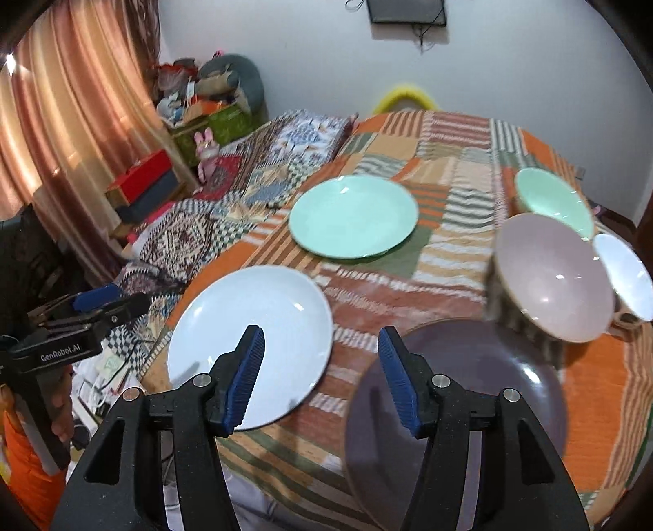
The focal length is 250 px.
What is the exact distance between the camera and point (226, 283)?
0.997ft

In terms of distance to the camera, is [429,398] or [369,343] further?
[369,343]

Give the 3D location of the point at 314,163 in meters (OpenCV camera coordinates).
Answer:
(-0.013, -0.286, 0.628)

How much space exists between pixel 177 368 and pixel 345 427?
7.67 inches

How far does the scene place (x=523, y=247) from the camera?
202 mm

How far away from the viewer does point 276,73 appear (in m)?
1.199

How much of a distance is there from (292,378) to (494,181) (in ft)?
1.483

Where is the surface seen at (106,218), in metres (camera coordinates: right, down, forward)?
(-1.216, -0.303, 1.034)

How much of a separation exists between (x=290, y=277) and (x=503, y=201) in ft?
1.058

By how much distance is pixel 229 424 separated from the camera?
63mm

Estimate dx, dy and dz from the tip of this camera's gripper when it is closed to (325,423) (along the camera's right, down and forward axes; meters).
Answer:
(0.003, 0.084, 0.045)

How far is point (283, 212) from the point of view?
16.55 inches

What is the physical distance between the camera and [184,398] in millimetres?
63

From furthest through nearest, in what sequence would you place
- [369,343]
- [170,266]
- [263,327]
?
[170,266] > [263,327] > [369,343]

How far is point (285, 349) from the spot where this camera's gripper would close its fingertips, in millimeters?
119

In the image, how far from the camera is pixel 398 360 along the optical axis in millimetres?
88

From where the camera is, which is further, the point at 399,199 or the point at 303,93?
the point at 303,93

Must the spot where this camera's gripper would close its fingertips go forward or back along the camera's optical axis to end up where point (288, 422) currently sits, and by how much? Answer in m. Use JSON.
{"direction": "forward", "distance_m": 0.051}

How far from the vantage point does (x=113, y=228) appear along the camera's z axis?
108.5 cm

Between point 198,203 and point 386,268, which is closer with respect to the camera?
point 386,268

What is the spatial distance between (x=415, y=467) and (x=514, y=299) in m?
0.146

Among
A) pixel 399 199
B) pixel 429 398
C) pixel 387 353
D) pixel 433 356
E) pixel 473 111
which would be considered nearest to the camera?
pixel 429 398

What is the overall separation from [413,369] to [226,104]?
165.9cm

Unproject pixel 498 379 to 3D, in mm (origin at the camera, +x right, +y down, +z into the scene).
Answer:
(147, 88, 155)

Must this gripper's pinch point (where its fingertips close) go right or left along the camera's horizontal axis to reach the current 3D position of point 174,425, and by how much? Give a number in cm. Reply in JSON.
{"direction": "left", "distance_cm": 4.2}

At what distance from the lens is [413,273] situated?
0.851 feet

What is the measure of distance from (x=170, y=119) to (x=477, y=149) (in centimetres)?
166.0
